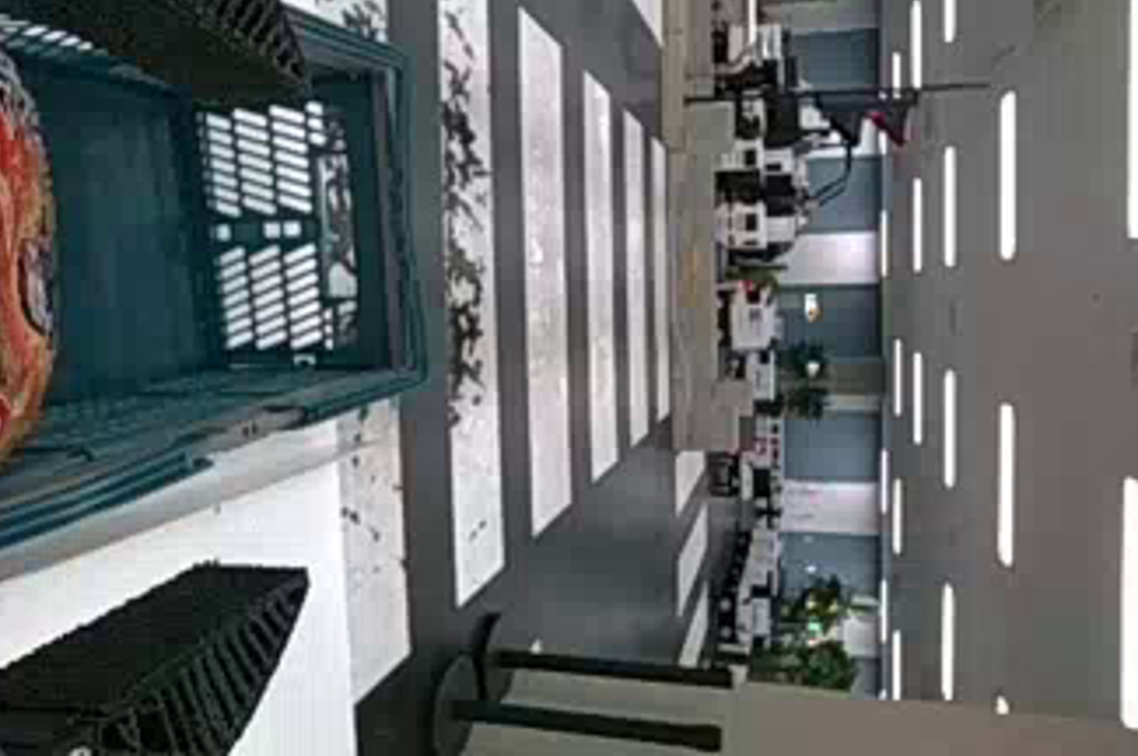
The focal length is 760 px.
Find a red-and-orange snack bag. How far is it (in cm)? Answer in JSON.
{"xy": [8, 267], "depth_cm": 24.4}
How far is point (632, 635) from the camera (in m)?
5.128
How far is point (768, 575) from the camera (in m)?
10.591
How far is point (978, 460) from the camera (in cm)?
696.9
